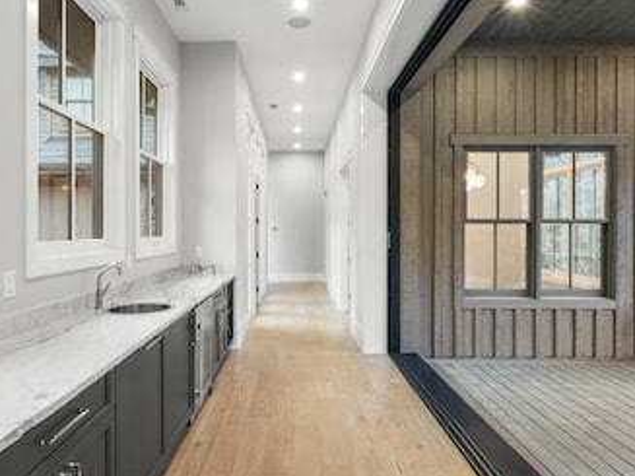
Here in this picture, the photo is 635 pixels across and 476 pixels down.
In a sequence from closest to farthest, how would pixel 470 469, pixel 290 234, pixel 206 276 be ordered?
pixel 470 469, pixel 206 276, pixel 290 234

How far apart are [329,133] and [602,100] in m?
5.59

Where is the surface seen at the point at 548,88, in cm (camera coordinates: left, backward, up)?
(-229, -528, 148)

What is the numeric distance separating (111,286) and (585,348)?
4.60 meters

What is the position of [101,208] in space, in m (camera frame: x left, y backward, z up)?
(1.42, -3.30, 0.19)

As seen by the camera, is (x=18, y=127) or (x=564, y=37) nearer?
(x=18, y=127)

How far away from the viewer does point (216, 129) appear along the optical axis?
5.42m

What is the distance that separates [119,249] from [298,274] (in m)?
9.17

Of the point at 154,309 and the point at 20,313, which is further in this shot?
the point at 154,309

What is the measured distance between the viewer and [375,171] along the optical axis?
17.6 ft

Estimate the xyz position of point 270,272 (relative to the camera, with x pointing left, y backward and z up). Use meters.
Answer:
(1.18, -12.47, -0.86)

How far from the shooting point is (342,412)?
3.65 m

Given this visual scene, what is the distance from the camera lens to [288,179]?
1240cm

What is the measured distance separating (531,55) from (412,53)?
1.80 meters

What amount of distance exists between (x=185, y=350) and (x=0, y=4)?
1.98m

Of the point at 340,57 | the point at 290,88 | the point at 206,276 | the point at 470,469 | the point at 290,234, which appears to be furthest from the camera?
the point at 290,234

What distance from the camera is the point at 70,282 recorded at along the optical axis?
2.68 meters

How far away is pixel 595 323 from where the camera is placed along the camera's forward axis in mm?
5284

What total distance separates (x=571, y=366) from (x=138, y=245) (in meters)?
4.15

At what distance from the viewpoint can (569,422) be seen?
352 cm

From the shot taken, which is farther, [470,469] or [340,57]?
[340,57]

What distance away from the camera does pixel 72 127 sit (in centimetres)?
294

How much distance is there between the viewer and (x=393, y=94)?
207 inches
